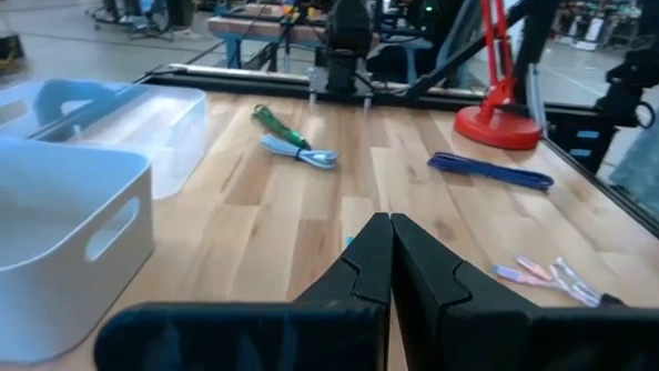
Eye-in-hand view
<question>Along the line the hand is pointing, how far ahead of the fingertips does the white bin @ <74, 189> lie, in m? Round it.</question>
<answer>0.18</answer>
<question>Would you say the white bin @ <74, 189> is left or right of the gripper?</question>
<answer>left</answer>
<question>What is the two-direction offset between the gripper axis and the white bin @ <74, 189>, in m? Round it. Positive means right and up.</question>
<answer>-0.25, -0.06</answer>
